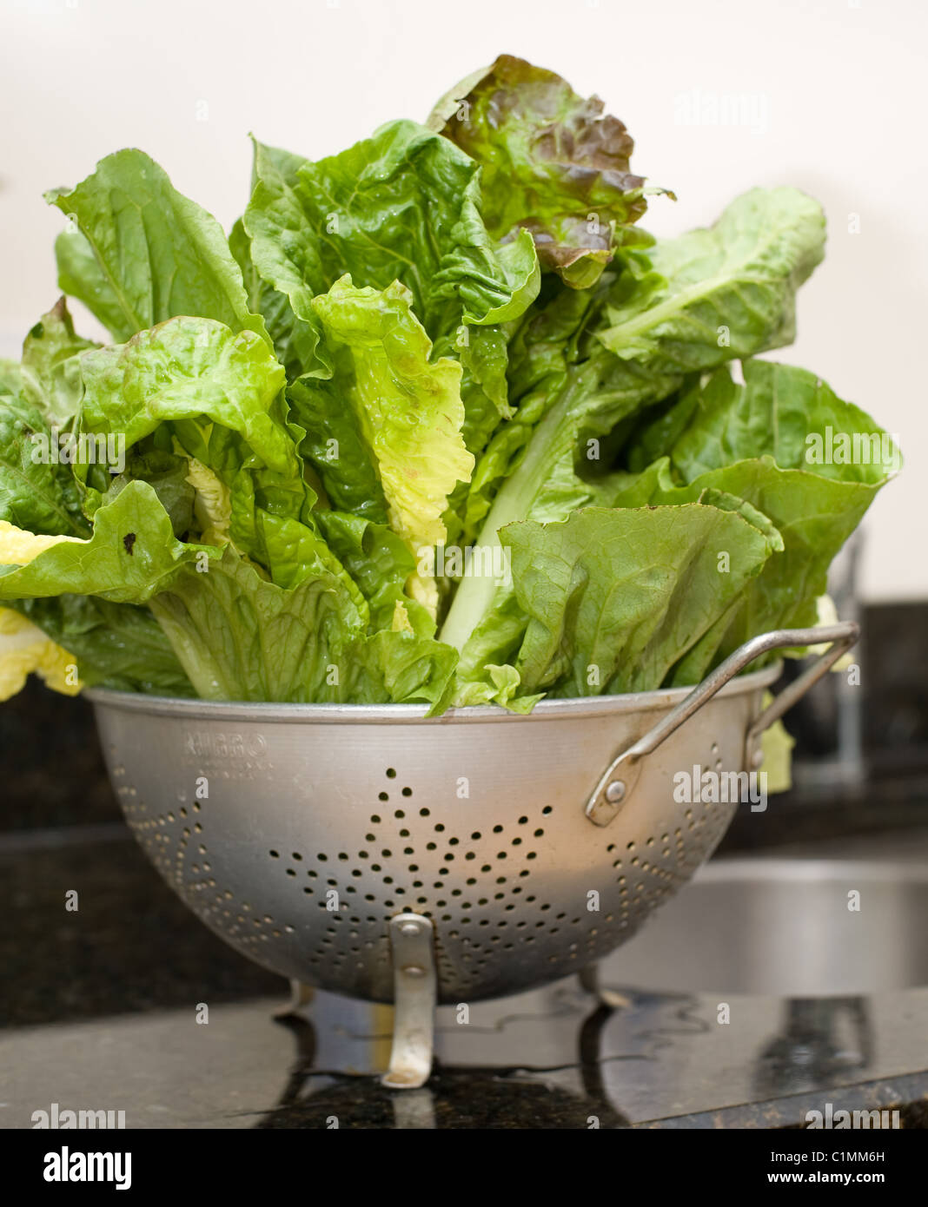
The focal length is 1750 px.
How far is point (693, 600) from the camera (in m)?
0.665
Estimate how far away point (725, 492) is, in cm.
66.6
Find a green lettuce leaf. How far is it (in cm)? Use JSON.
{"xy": [644, 364], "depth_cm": 70.7}
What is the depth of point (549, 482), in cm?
68.9
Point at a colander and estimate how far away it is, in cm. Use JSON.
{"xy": [438, 828], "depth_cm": 64.8}
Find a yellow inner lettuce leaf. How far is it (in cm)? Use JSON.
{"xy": [400, 405], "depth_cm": 63.3}
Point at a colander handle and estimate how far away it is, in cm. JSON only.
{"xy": [705, 690], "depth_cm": 65.6}
